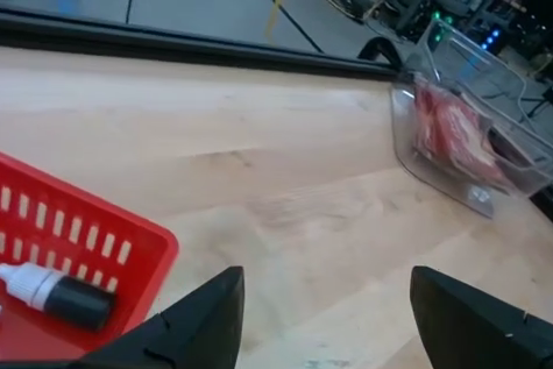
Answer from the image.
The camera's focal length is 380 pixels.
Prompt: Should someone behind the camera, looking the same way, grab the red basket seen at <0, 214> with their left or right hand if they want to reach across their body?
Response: right

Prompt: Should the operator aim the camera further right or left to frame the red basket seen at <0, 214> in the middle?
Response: left

